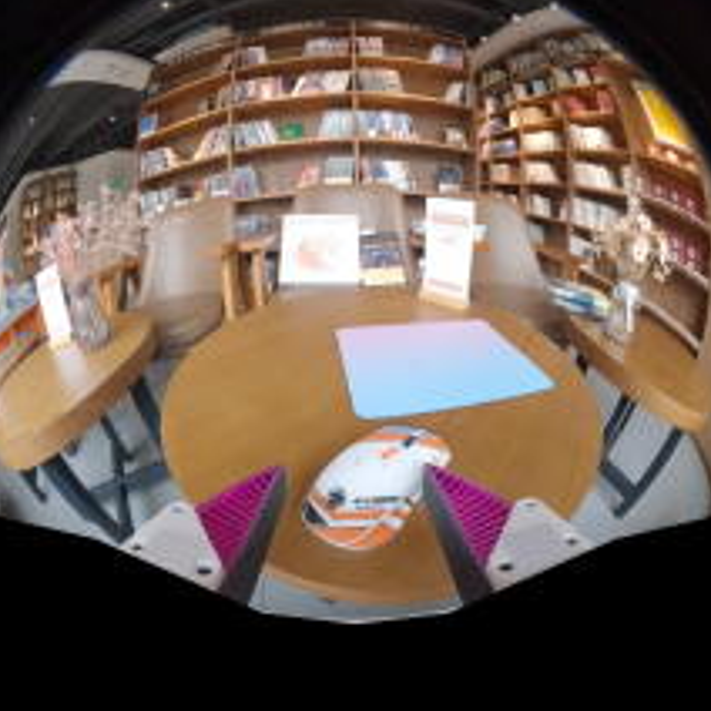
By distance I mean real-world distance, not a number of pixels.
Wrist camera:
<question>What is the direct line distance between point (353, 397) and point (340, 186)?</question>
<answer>1055 millimeters.</answer>
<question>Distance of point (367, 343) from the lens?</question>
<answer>416 millimeters.</answer>
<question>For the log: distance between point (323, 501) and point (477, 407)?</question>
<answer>198 millimeters.</answer>
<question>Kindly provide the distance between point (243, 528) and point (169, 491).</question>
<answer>869 millimeters.</answer>
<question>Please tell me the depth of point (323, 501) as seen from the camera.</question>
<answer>171 millimeters.</answer>
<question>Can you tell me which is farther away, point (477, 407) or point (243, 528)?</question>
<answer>Point (477, 407).</answer>
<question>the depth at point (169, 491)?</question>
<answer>687 millimeters.</answer>
